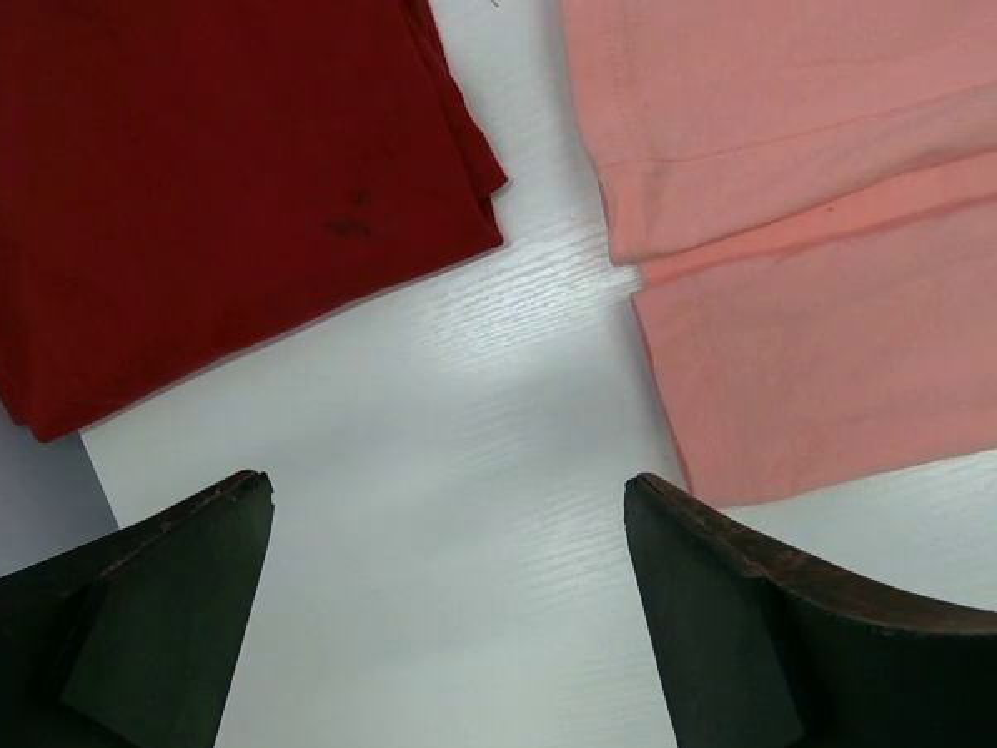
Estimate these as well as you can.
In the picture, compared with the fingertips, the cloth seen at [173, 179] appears higher.
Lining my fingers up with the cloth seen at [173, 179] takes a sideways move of 122 mm left.
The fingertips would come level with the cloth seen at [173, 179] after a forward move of 173 mm.
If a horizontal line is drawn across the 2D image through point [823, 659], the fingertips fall above it.
